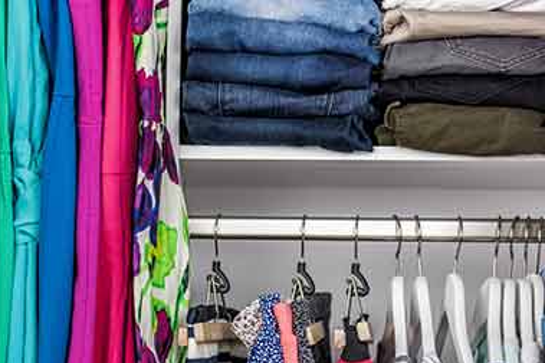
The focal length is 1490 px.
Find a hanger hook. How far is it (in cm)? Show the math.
Location: (496, 245)
Endpoints: (493, 277), (501, 216)
Apparent size = √((501 − 493)² + (277 − 216)²) = 62 px
Physical size ≈ 9.4 cm
Depth = focal length × physical size / apparent size = 1490 × 9.4 / 62 = 225.9 cm
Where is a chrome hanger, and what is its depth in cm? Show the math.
Location: (302, 268)
Endpoints: (302, 215), (302, 297)
Apparent size = 297 − 215 = 82 px
Physical size ≈ 12.6 cm
Depth = focal length × physical size / apparent size = 1490 × 12.6 / 82 = 229.0 cm
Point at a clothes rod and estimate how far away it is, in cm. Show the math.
Location: (364, 228)
Endpoints: (189, 228), (542, 231)
Apparent size = √((542 − 189)² + (231 − 228)²) = 353 px
Physical size ≈ 55.2 cm
Depth = focal length × physical size / apparent size = 1490 × 55.2 / 353 = 233.0 cm
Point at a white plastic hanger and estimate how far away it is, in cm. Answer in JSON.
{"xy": [459, 324], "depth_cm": 223.2}
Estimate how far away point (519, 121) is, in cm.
226.0
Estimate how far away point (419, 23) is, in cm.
224.1
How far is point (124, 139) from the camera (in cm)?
225.2
